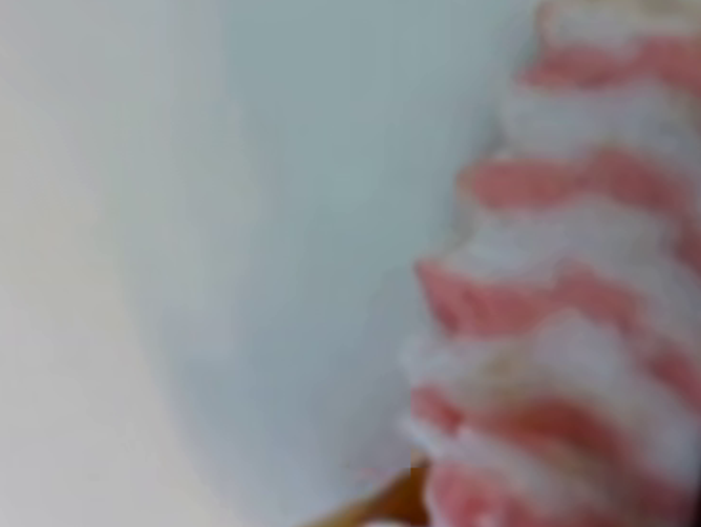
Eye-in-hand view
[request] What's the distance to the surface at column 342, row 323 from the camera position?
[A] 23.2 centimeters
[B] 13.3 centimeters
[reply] [B]
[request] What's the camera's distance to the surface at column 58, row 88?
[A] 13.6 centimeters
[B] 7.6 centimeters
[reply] [A]
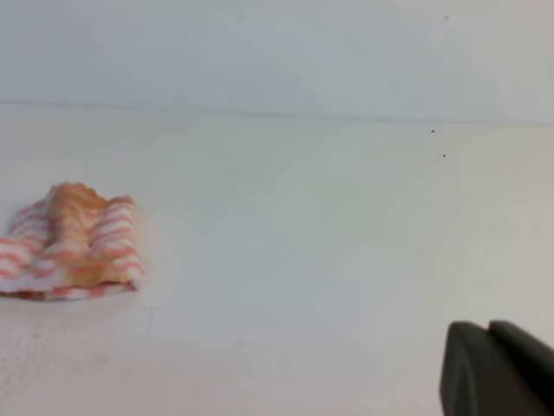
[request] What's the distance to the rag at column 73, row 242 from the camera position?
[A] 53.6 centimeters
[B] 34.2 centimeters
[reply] [B]
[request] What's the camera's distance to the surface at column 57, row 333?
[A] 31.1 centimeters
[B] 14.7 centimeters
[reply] [A]
